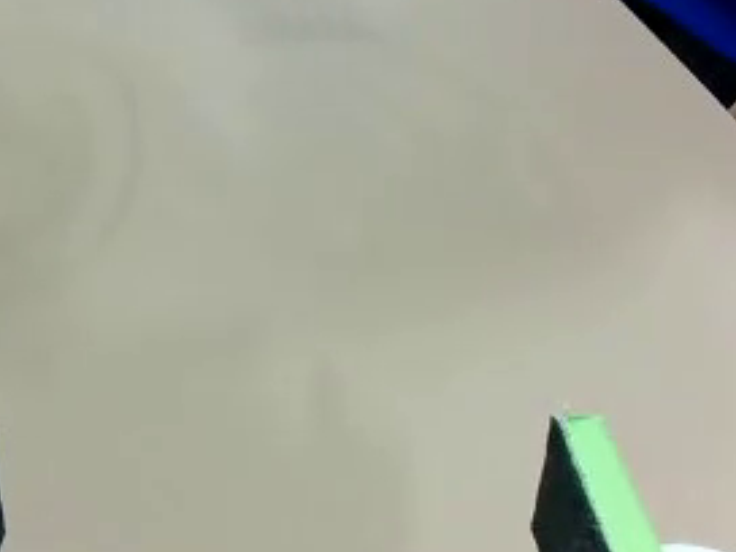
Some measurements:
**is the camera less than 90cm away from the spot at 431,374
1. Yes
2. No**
1

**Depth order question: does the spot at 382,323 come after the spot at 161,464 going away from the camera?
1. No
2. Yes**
2

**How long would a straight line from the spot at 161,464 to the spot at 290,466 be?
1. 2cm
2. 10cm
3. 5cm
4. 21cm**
3

